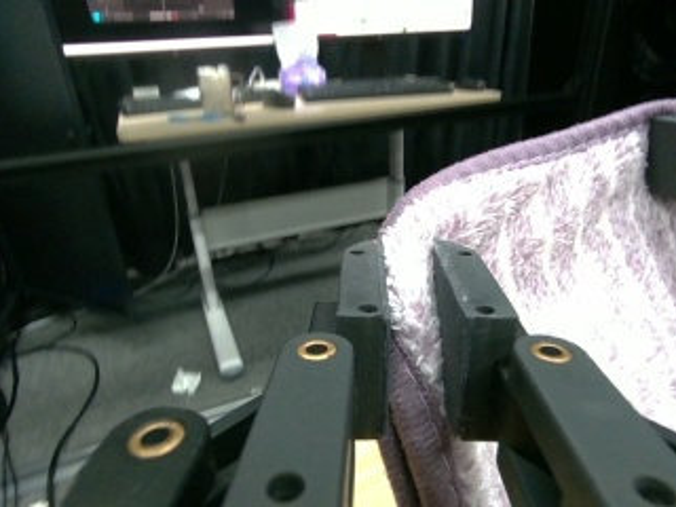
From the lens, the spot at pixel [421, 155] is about 7 ft away.
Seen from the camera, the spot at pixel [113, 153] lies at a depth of 3 ft.
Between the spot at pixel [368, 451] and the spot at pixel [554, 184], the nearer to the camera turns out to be the spot at pixel [554, 184].
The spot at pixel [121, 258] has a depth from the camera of 5 ft.
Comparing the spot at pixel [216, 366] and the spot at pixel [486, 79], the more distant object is the spot at pixel [486, 79].
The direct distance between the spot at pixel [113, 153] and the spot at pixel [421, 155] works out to 5 ft.
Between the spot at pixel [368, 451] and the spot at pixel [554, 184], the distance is 1 ft.
